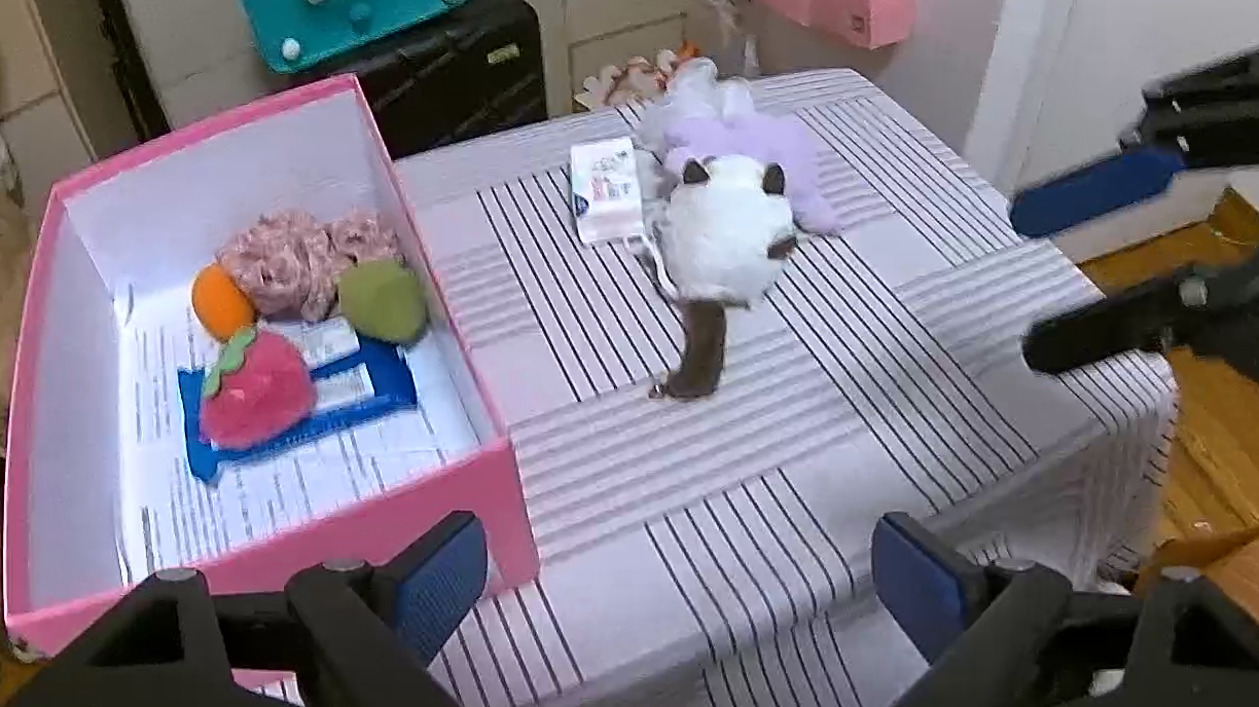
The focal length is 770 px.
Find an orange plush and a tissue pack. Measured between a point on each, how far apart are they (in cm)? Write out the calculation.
Orange plush: at (222, 300), depth ≈ 38.4 cm
Tissue pack: at (606, 190), depth ≈ 47.1 cm
Offset across the image ≈ 22.6 cm
Depth offset = 47.1 - 38.4 = 8.7 cm
Total distance = √(offset across the image² + depth offset²) = √(22.6² + 8.7²) = 24.2 cm
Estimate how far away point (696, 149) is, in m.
0.47
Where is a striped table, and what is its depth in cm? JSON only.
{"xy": [764, 504], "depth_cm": 35.3}
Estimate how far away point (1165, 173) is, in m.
0.19
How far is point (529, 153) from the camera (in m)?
0.53
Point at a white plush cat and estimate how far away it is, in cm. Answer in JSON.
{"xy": [723, 231], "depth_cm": 40.1}
